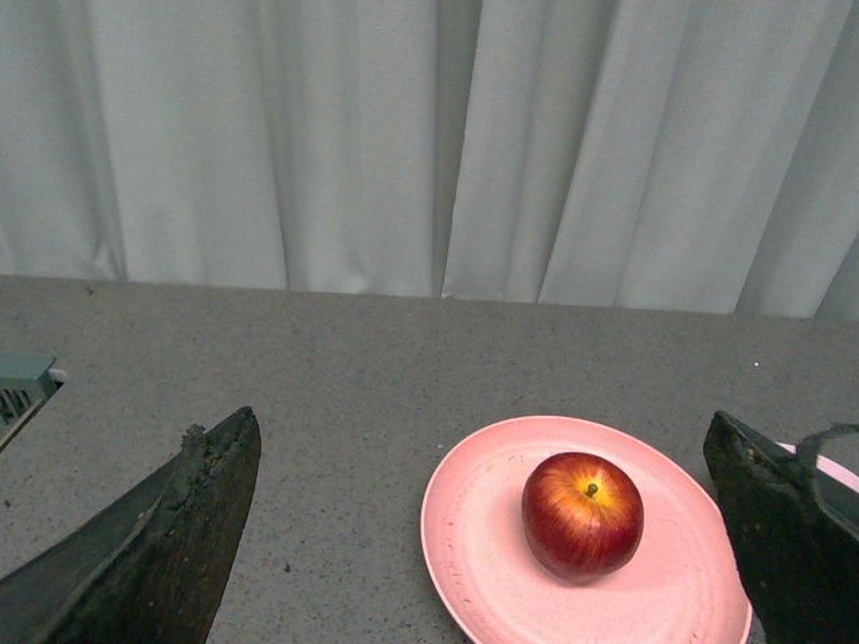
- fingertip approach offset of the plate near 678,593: 14.7 cm
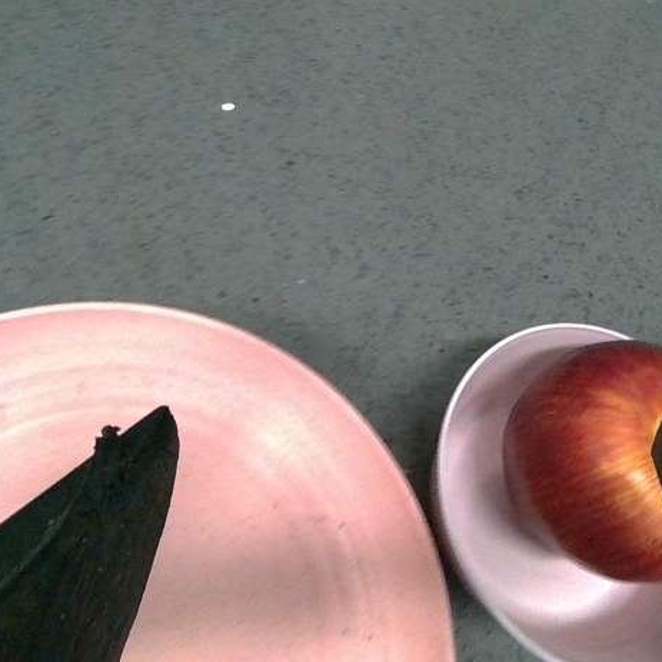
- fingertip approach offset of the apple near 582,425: 5.6 cm
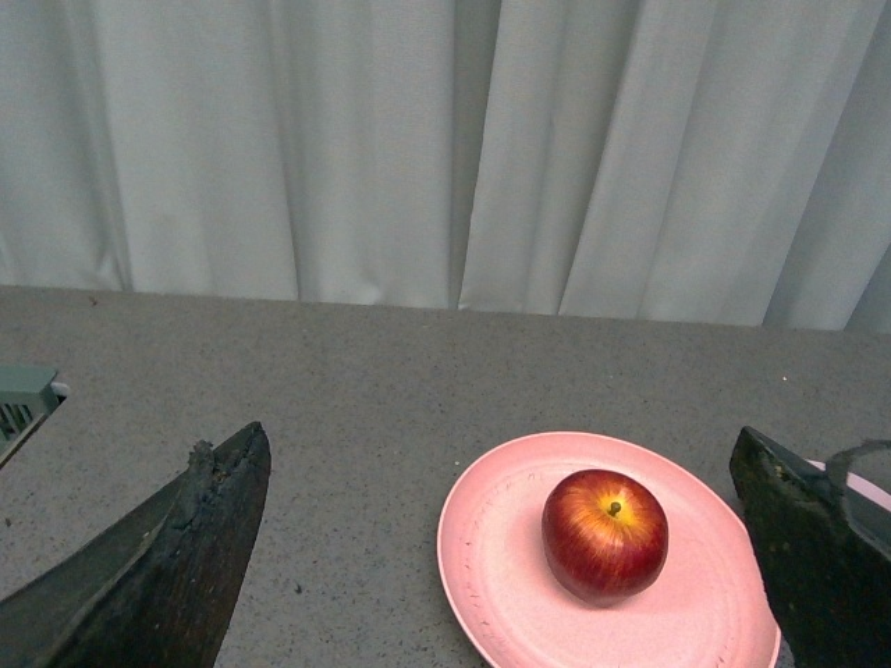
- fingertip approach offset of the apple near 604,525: 15.7 cm
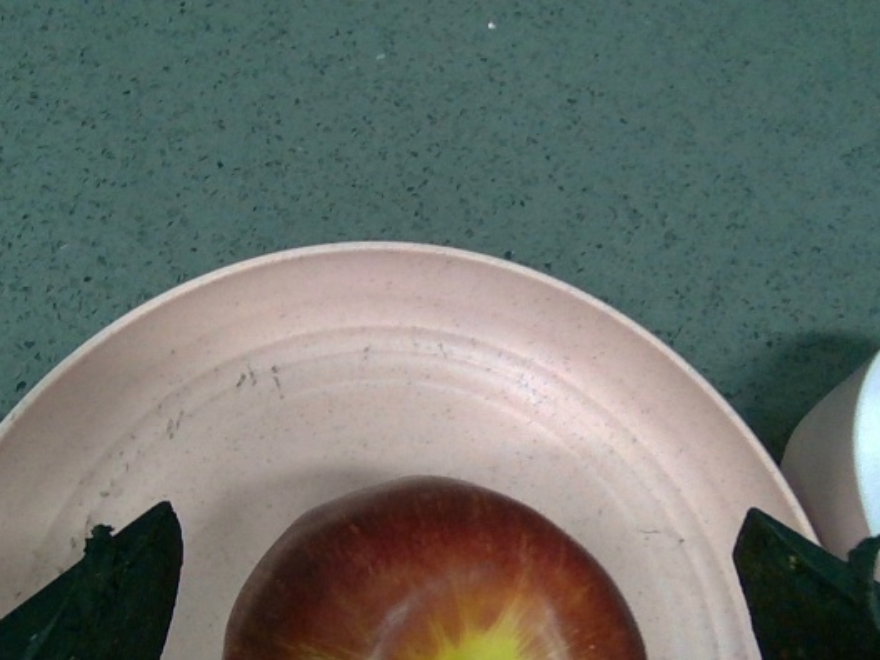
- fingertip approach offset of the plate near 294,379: 8.8 cm
